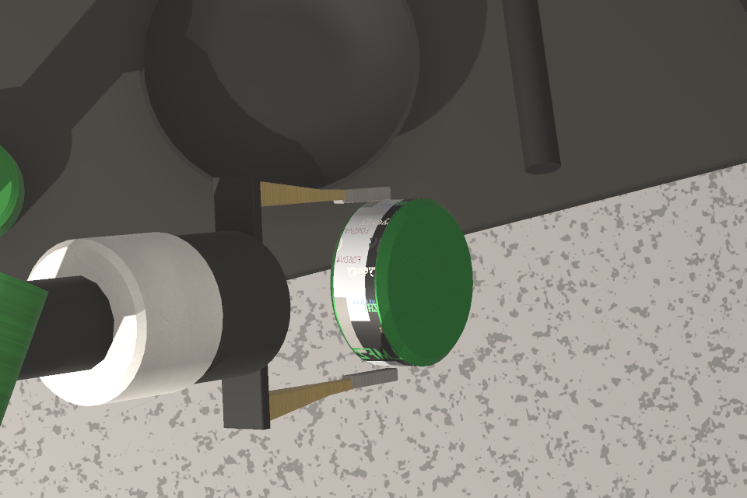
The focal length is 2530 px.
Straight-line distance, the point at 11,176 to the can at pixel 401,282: 43cm.
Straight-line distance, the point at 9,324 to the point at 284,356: 136cm.
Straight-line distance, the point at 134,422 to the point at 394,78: 82cm.
